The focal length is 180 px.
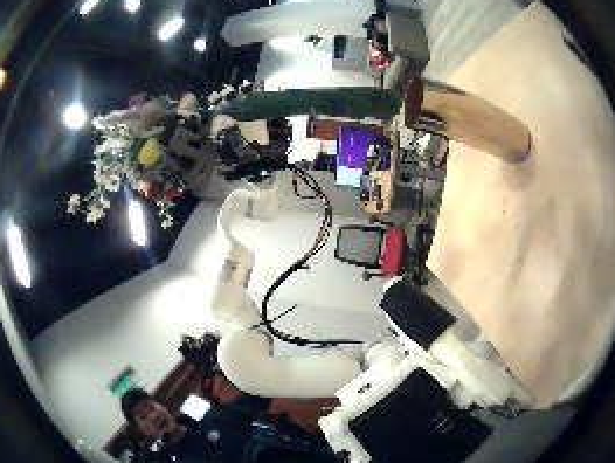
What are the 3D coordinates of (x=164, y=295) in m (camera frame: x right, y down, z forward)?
(-1.580, 0.726, 1.562)

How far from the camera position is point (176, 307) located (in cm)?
148.9

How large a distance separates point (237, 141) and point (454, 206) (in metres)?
0.633

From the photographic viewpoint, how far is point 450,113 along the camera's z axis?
0.662 feet

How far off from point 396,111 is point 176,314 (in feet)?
6.999

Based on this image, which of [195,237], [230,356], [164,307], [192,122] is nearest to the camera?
[192,122]

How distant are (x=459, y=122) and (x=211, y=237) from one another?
2581 millimetres

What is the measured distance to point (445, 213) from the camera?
0.517 m

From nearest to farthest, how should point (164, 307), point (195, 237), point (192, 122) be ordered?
point (192, 122)
point (164, 307)
point (195, 237)

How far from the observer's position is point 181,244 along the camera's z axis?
2140 millimetres

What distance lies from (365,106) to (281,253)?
2145 millimetres

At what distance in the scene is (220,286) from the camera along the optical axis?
36.4 centimetres

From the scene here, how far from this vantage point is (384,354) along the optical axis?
0.950 ft

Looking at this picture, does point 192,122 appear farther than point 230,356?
No

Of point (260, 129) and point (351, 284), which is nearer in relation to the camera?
point (260, 129)

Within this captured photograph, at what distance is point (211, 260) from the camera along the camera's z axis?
6.590 feet

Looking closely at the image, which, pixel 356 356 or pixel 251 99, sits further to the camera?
pixel 356 356

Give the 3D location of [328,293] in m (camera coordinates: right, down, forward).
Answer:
(0.241, 0.719, 1.977)

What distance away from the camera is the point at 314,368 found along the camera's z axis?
11.56 inches

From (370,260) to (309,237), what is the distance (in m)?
0.909

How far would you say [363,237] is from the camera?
1.839 metres

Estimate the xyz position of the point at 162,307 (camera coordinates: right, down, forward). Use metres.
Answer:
(-1.521, 0.812, 1.440)

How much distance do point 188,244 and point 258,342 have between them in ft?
7.819
